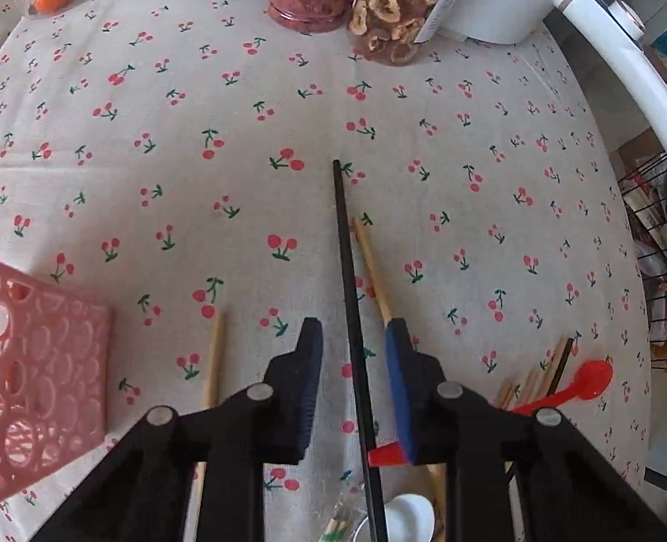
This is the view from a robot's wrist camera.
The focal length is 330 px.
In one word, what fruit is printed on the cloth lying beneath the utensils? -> Cherries
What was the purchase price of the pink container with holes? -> Cannot be determined from the photo.
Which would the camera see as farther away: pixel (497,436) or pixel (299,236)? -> Pixel (299,236)
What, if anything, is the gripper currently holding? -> Nothing; its jaws are open.
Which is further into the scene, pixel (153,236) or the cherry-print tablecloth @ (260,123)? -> The cherry-print tablecloth @ (260,123)
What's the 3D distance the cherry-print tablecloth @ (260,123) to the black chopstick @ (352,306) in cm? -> 10.5 centimeters
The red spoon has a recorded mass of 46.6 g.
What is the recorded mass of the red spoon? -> The recorded mass of the red spoon is 46.6 g.
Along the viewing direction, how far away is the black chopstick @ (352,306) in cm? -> 14.6 centimeters
